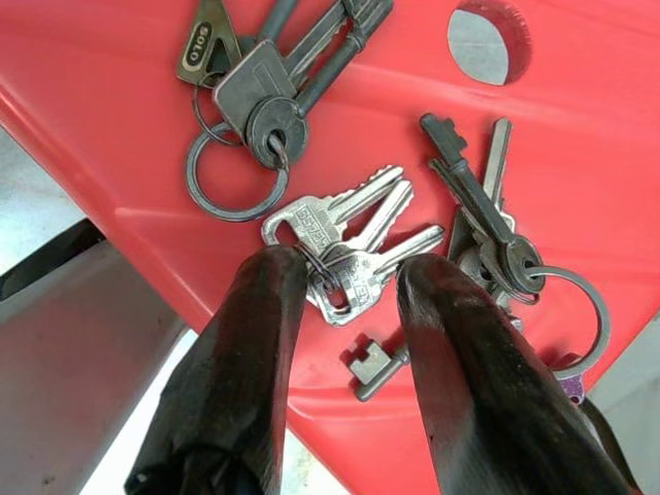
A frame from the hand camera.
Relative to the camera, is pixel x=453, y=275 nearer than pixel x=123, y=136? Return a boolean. true
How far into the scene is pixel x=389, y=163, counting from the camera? roughly 12.6 cm
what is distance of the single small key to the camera roughly 12.6 cm
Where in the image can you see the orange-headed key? I can't spot any orange-headed key.
